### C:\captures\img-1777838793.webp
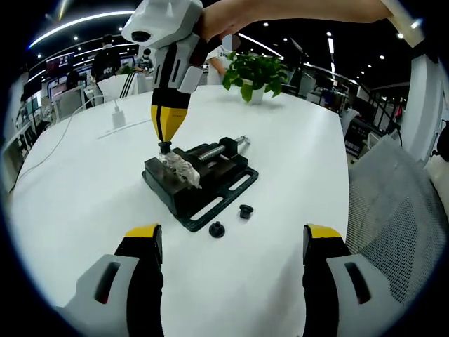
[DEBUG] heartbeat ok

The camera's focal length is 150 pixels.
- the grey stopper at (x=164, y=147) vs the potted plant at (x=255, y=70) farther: The potted plant
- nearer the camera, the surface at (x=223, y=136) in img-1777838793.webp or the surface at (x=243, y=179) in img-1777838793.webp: The surface at (x=243, y=179) in img-1777838793.webp
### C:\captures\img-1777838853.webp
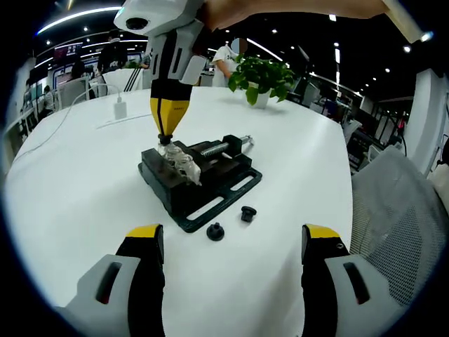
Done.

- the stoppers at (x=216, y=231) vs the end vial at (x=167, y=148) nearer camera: The stoppers
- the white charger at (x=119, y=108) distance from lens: 0.318 m
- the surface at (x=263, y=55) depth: 4.379 m
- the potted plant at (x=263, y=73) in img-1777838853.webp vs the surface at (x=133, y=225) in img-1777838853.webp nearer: The surface at (x=133, y=225) in img-1777838853.webp
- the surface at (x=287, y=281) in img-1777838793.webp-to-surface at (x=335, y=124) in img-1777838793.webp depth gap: 0.686 m
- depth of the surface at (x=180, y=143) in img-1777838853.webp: 0.199 m
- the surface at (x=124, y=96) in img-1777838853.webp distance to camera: 0.617 m
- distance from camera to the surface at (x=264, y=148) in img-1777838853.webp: 0.340 m
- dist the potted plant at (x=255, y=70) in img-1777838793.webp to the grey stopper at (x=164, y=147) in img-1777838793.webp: 0.662 m
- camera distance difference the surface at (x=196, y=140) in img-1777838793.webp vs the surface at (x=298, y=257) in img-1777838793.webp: 0.199 m
